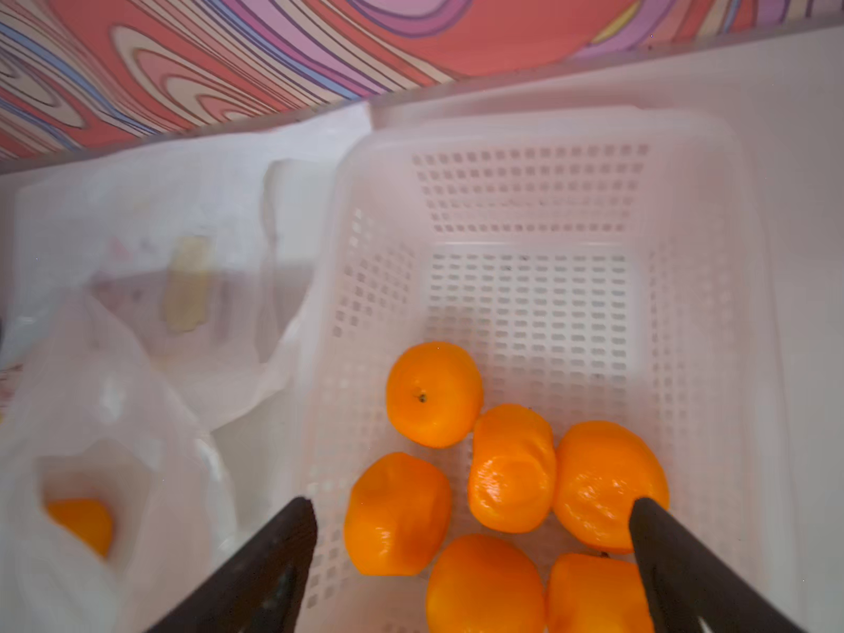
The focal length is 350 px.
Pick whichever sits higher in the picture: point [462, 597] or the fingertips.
The fingertips.
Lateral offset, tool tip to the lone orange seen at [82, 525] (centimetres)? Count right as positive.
-35.7
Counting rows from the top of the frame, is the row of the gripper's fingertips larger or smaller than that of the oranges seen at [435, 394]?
Larger.
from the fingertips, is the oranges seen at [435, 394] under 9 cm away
No.
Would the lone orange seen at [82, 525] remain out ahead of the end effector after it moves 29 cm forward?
No.
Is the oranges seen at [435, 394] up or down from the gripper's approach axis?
down
